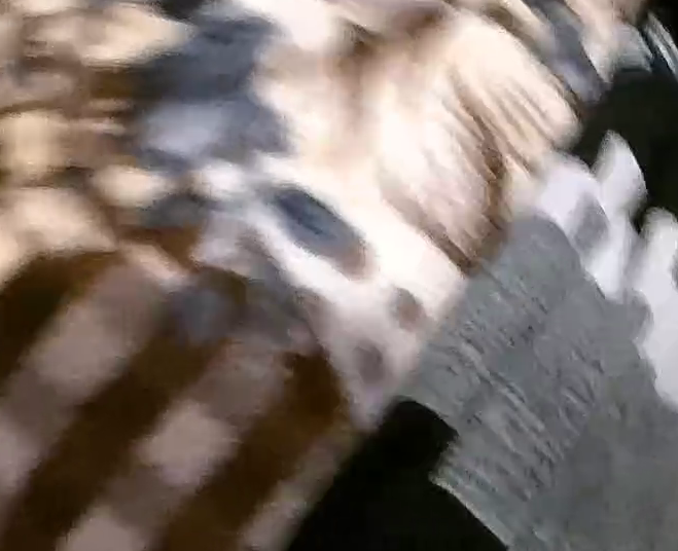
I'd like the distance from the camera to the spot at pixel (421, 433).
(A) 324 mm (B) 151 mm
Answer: (B) 151 mm
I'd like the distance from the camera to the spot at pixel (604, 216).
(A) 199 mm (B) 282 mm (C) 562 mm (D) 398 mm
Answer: (A) 199 mm
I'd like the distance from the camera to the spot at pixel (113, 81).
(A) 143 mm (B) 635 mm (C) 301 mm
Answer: (A) 143 mm
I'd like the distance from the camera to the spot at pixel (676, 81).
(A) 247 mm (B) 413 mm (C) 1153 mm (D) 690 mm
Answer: (A) 247 mm
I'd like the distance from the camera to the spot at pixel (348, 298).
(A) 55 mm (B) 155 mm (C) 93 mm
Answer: (B) 155 mm
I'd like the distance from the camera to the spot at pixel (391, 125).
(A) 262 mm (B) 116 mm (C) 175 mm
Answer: (C) 175 mm
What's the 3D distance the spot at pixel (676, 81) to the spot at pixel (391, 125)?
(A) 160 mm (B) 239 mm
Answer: (A) 160 mm
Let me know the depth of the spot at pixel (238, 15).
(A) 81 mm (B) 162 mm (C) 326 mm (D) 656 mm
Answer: (B) 162 mm
